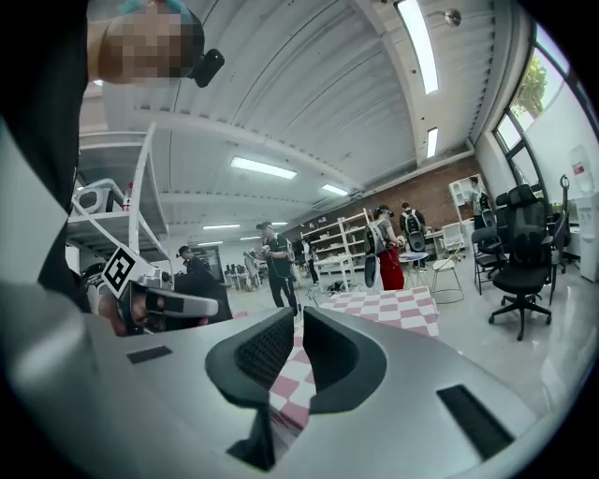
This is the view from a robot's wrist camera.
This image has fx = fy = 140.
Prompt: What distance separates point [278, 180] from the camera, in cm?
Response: 329.6

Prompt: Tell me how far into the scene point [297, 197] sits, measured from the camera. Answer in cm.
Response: 470.6

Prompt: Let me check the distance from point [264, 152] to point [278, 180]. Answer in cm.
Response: 110.4

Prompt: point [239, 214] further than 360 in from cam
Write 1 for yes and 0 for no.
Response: 0

